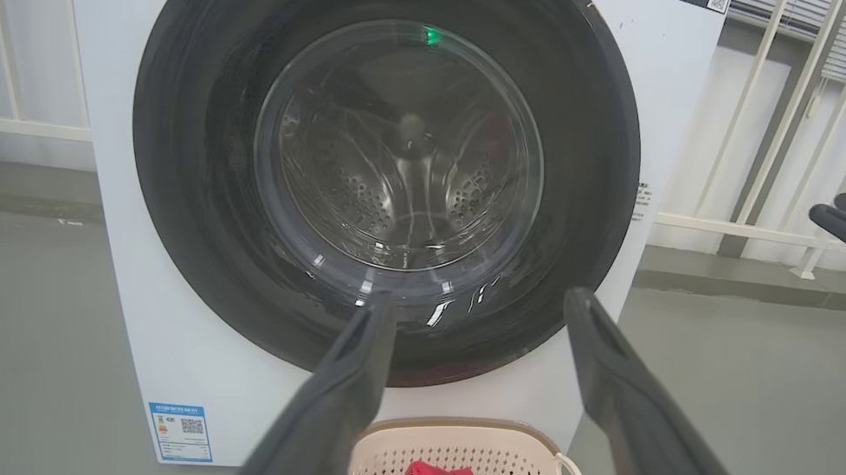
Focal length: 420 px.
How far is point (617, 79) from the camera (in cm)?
38.5
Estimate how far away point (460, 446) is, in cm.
60.1
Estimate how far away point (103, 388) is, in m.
0.69
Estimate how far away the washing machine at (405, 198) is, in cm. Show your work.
Physical span: about 59.8 cm
Edge pixels: (103, 198), (660, 198)
Span in the image = 660 - 103 = 557 px
Depth = focal length * physical span / span in the image = 420 * 59.8 / 557 = 45.1 cm
